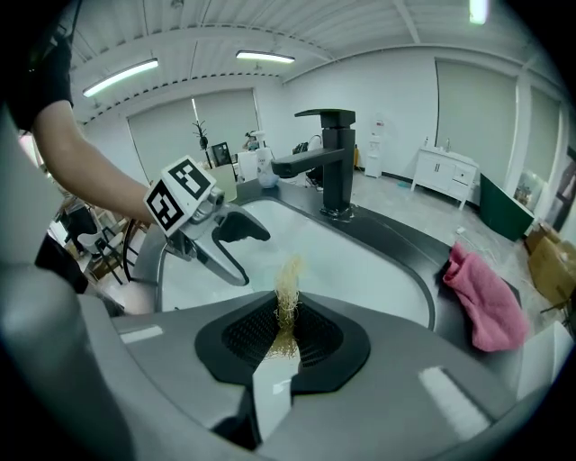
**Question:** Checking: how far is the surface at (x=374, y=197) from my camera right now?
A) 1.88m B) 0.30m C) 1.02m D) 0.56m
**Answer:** A

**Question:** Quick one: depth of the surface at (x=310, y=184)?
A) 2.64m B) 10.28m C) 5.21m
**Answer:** A

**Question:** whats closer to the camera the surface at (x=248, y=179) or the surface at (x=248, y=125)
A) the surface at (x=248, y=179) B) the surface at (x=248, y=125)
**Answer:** A

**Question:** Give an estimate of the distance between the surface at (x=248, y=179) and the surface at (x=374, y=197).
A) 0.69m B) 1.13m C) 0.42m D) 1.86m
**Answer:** D

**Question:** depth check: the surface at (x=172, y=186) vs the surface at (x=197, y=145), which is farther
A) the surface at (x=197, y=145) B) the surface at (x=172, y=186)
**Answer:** A

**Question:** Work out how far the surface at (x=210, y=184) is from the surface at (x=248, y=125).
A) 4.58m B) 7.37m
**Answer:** A

